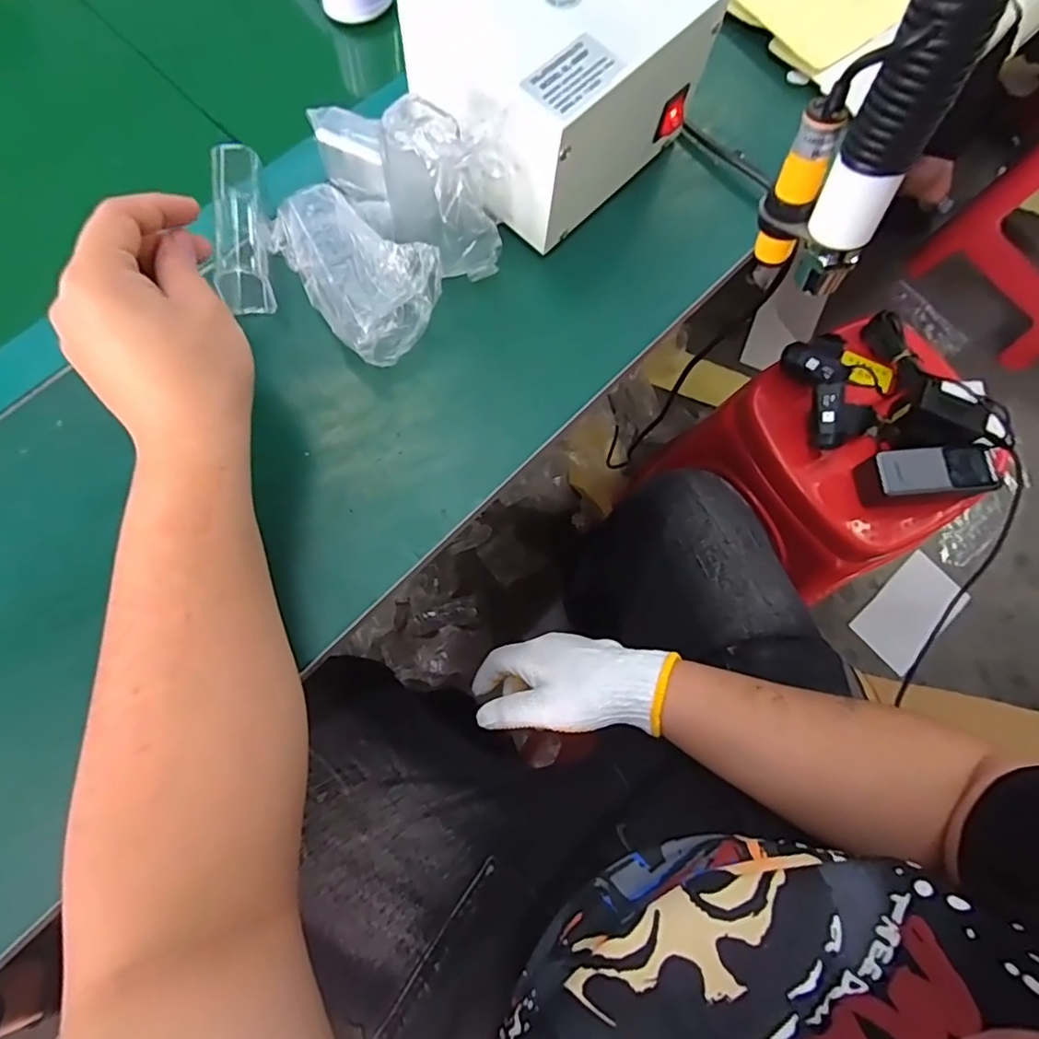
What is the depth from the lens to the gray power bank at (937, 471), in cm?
64.8
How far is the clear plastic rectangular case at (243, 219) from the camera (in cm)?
38.0
